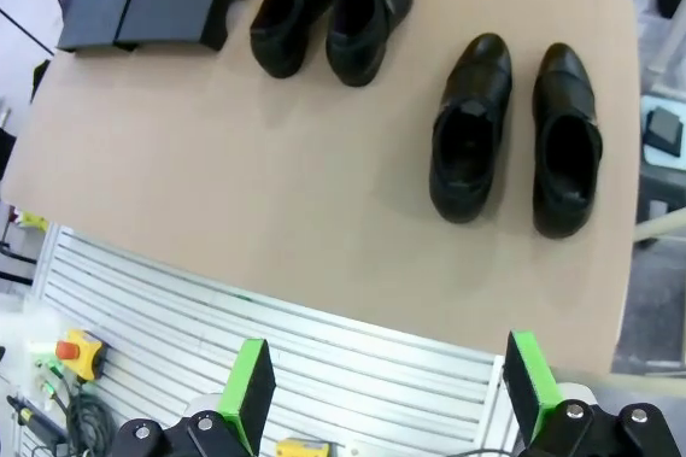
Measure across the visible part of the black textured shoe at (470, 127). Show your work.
Real size ≈ 7.5 cm
Opposite edges: (436, 119), (501, 134)
Size in the image = √((501 - 436)² + (134 - 119)²) = 67 px
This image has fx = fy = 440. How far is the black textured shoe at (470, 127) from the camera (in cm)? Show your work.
Distance from the camera = focal length · real size / size in the image = 440 · 7.5 / 67 = 49.3 cm
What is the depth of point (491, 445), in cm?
57.7
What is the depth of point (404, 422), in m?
0.608
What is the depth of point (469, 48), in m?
0.555
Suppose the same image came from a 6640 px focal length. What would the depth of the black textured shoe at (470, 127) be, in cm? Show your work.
Distance from the camera = focal length · real size / size in the image = 6640 · 7.5 / 67 = 743.3 cm
